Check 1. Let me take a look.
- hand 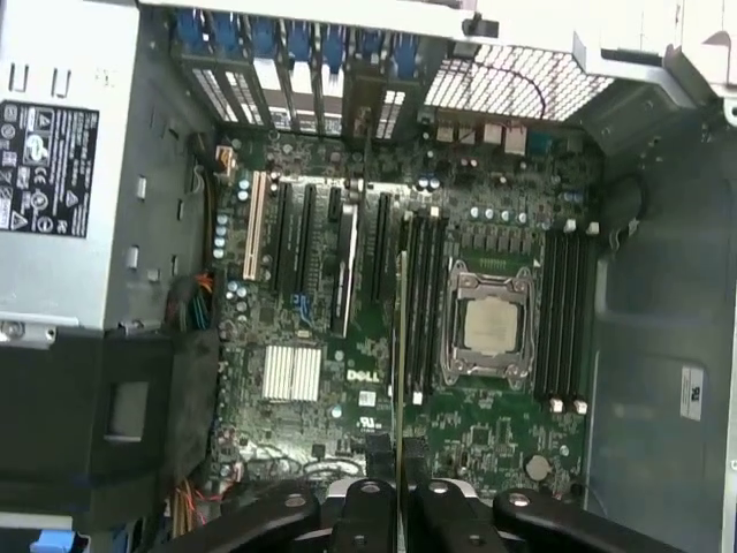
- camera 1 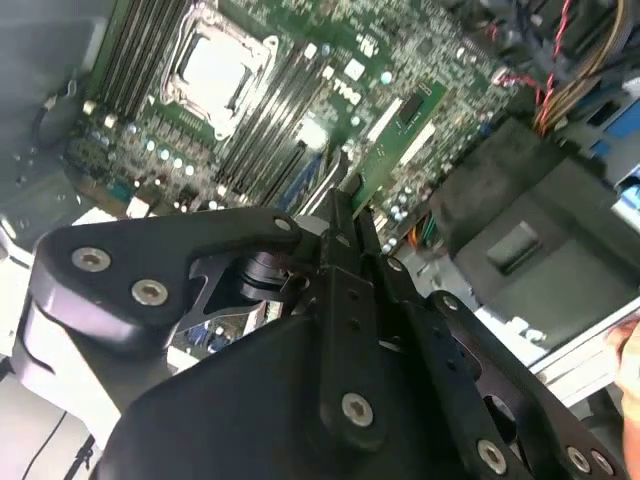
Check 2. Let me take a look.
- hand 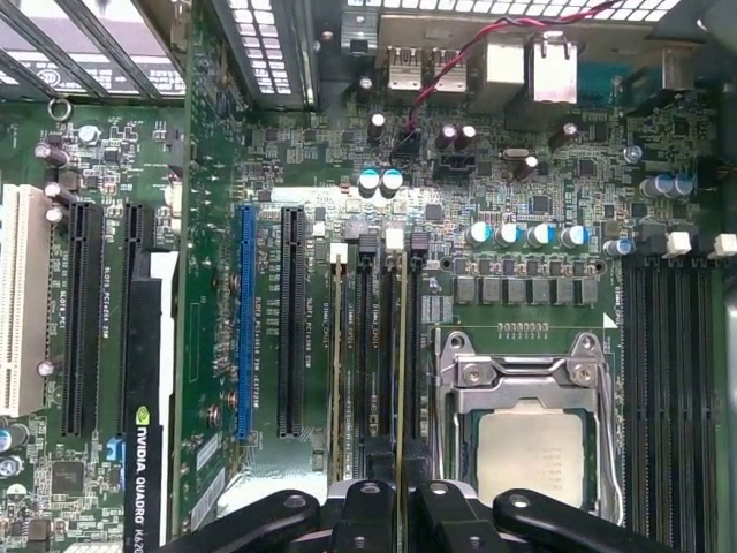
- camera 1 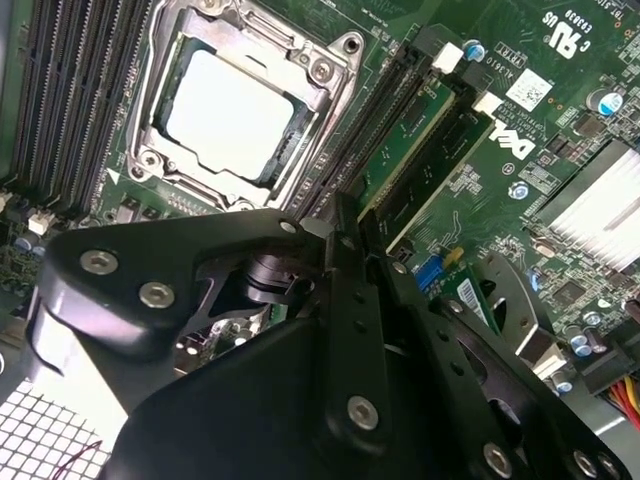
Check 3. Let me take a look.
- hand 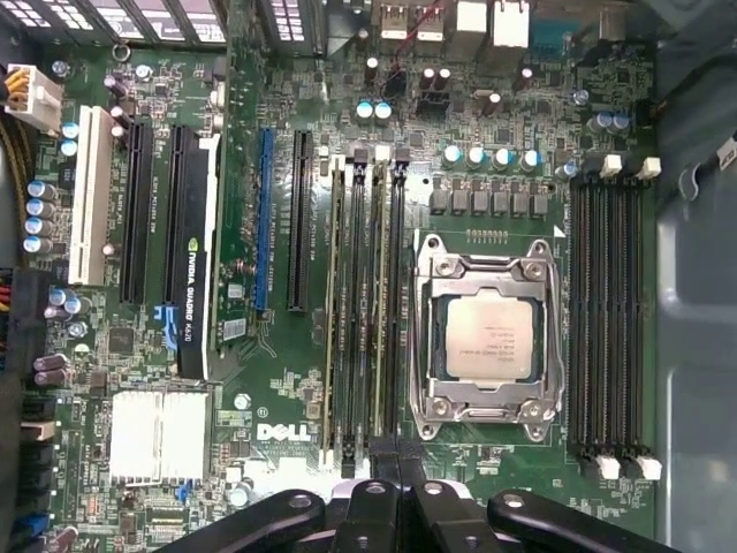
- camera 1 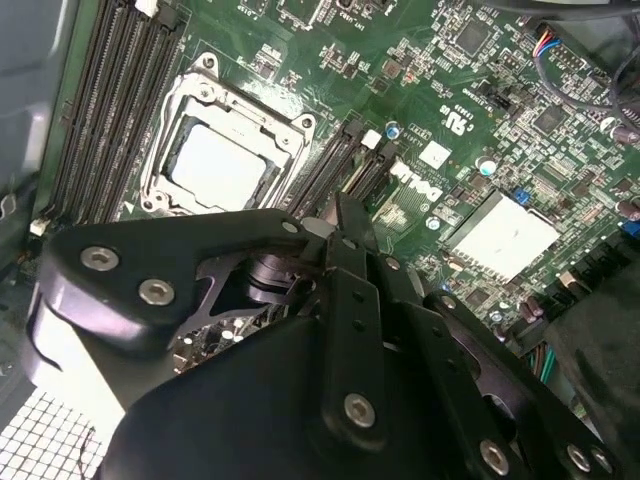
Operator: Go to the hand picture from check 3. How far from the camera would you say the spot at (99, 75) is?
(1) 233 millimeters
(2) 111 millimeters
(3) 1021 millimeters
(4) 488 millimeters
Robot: (1)
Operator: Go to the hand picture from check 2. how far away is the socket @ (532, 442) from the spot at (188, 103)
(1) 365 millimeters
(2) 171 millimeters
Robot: (2)
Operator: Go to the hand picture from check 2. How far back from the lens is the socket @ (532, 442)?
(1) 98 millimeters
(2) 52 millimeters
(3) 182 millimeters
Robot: (3)
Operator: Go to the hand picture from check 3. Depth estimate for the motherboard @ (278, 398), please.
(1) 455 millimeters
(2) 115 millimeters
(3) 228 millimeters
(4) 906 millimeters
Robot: (3)
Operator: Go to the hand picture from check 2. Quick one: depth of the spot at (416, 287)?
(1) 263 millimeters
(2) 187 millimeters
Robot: (2)
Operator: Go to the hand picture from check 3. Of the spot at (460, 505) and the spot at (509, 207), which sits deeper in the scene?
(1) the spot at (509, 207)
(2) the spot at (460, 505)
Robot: (1)
